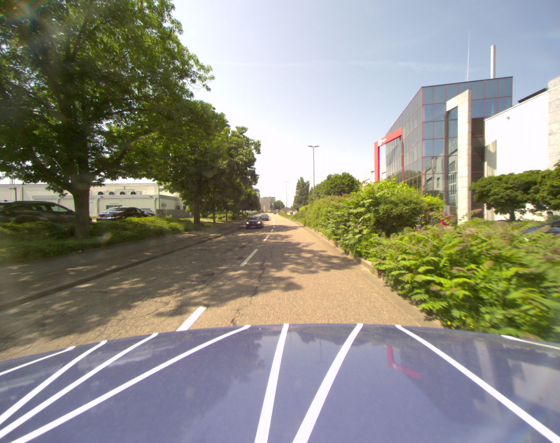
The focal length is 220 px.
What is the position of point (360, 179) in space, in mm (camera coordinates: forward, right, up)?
(59209, 22237, 11523)

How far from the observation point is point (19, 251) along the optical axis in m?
6.99

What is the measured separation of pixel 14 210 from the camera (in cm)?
1005

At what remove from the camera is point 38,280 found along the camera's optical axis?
18.8 feet

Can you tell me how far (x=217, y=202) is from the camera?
93.7 ft

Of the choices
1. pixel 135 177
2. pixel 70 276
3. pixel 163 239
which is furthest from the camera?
pixel 163 239

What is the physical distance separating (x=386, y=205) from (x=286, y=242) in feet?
22.8

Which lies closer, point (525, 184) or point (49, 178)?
point (49, 178)

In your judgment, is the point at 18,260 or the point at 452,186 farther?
the point at 452,186

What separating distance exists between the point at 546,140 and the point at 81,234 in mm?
36379

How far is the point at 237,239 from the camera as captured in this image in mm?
14604

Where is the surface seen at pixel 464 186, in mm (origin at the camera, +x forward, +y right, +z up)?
(25008, 21821, 4092)

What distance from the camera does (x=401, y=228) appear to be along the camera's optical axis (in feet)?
19.8

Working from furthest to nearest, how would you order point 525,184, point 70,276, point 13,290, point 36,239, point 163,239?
point 525,184, point 163,239, point 36,239, point 70,276, point 13,290

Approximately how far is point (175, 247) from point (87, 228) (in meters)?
3.88

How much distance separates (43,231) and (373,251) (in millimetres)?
13120

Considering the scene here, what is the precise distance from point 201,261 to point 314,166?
76.0 ft

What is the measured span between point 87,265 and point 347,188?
5312cm

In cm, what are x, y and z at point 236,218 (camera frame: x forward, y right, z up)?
(4466, -866, 61)

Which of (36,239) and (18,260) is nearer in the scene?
(18,260)

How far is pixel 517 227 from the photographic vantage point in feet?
53.3

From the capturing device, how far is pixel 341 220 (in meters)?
7.87

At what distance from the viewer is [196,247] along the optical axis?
463 inches
